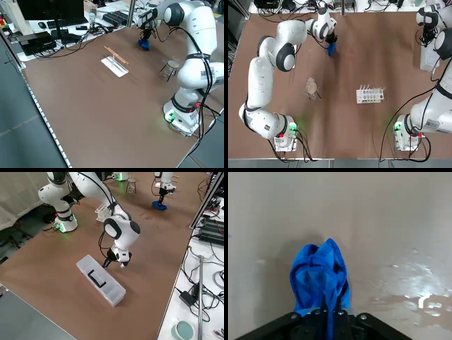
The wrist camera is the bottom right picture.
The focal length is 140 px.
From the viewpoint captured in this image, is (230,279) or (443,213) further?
(443,213)

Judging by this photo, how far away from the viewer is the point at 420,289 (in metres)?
0.204

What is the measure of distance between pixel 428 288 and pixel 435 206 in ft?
0.402

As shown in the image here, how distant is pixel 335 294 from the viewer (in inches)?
5.17

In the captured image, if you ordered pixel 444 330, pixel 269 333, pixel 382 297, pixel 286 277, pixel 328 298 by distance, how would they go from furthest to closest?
pixel 444 330
pixel 382 297
pixel 286 277
pixel 328 298
pixel 269 333

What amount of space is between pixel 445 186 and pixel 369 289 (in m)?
0.184

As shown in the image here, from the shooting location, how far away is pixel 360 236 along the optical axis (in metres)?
0.179

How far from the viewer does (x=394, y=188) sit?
181 mm

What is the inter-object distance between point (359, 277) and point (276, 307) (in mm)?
114

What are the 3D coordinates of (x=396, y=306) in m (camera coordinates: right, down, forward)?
(0.082, 0.071, 0.198)

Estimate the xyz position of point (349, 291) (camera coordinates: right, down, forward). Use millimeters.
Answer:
(12, 45, 185)

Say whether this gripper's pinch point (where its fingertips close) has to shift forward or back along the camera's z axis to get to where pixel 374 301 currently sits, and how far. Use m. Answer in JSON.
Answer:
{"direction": "forward", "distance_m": 0.035}

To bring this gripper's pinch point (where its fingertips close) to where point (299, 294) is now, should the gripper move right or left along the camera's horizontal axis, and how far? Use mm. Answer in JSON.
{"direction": "left", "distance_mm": 37}

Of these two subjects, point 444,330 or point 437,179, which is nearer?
point 437,179

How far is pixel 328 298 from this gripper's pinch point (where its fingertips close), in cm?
3.0

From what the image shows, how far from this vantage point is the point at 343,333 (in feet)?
0.254

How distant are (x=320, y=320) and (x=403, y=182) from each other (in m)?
0.198

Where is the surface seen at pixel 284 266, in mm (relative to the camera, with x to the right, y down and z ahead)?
(-71, 11, 171)

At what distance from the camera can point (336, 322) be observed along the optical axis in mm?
94

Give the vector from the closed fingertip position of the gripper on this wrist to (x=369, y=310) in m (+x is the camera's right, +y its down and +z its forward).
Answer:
(0.048, 0.024, 0.036)

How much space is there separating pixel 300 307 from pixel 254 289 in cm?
6.7

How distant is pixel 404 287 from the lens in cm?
19.9

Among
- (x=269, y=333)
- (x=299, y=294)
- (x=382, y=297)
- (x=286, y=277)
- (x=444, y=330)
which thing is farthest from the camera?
(x=444, y=330)

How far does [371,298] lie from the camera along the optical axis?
19.0 cm

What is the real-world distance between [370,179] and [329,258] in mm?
118

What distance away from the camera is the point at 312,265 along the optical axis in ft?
0.470

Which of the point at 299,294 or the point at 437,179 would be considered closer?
the point at 299,294
